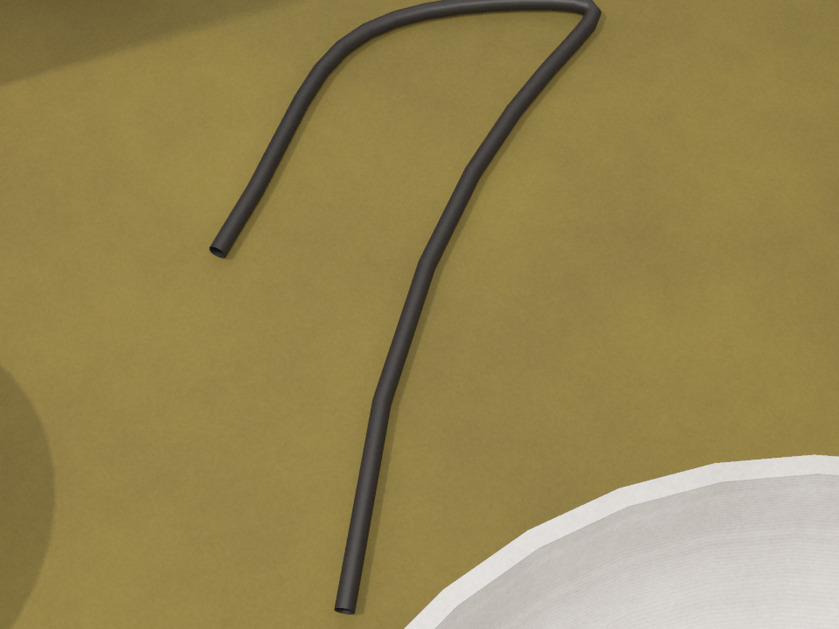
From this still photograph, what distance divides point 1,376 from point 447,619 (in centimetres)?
11.8

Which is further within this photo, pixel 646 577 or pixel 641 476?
pixel 641 476

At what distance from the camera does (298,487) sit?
0.805ft

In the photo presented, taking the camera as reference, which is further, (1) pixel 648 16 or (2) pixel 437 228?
(1) pixel 648 16

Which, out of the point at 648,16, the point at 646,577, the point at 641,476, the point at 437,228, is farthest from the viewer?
the point at 648,16

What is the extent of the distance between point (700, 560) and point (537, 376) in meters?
0.064

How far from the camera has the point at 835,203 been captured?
0.278 m

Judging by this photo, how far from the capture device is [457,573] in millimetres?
238

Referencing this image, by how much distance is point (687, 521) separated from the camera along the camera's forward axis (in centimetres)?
19.7

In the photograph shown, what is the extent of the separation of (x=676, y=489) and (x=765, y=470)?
14mm

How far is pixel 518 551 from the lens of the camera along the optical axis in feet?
0.610

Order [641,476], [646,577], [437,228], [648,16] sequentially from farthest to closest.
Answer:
[648,16] > [437,228] > [641,476] > [646,577]

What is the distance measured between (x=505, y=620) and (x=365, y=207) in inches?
4.35

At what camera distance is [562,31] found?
300 mm

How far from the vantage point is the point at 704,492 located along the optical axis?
0.192 metres

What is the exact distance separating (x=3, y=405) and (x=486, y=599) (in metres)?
0.115

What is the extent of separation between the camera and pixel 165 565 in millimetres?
238

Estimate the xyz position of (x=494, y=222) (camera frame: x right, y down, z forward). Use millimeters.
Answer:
(16, -20, 275)

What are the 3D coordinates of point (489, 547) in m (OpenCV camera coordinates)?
(0.013, 0.043, 0.240)

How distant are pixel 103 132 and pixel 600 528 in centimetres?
15.2

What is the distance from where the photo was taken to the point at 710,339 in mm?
262

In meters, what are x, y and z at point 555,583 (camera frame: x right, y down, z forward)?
(0.021, 0.041, 0.195)
